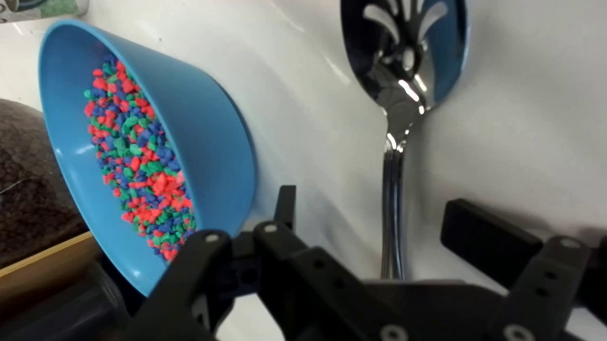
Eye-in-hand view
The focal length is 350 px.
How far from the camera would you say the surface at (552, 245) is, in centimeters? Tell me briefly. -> The depth of the surface at (552, 245) is 12cm.
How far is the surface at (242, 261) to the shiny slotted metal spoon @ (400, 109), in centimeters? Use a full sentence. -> The shiny slotted metal spoon @ (400, 109) lies at a distance from the surface at (242, 261) of about 8cm.
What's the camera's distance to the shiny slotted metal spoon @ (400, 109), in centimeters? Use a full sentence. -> The z-distance from the camera to the shiny slotted metal spoon @ (400, 109) is 14cm.
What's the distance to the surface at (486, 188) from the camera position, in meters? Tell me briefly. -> Measured from the camera, the surface at (486, 188) is 0.14m away.
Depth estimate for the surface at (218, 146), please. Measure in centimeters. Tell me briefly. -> The surface at (218, 146) sits 18cm from the camera.
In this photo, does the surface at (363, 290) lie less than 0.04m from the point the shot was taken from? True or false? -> false
